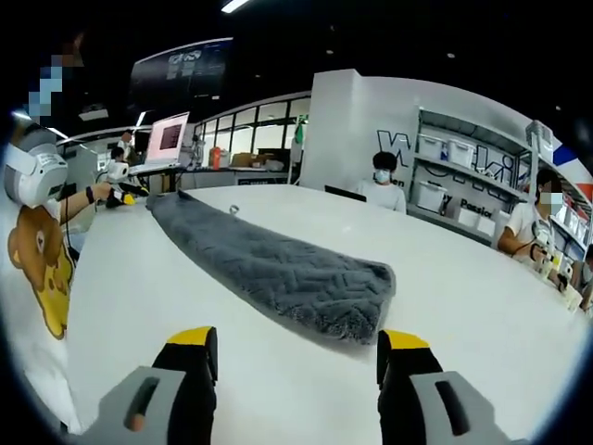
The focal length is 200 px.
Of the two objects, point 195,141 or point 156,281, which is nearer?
point 156,281

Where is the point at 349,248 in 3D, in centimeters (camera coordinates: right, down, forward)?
(10.4, 2.3, 38.9)

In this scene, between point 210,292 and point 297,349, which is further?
point 210,292

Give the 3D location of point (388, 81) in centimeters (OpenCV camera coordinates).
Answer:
(127.6, -221.5, 187.6)

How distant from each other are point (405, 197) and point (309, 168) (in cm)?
154.1

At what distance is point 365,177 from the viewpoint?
8.019 ft

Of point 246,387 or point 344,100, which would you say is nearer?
point 246,387

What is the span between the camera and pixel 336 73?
227.0cm

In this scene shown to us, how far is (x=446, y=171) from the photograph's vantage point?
176.1 cm

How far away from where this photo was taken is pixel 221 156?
2.464 metres

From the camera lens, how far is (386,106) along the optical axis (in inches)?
79.33

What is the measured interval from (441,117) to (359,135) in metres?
1.204

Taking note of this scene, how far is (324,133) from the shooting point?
8.692 ft

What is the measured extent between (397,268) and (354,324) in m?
0.225

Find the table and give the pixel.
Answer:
[463, 297]

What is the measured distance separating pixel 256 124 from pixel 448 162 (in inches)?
167.96

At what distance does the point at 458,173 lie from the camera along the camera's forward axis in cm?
167.4

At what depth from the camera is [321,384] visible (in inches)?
4.85
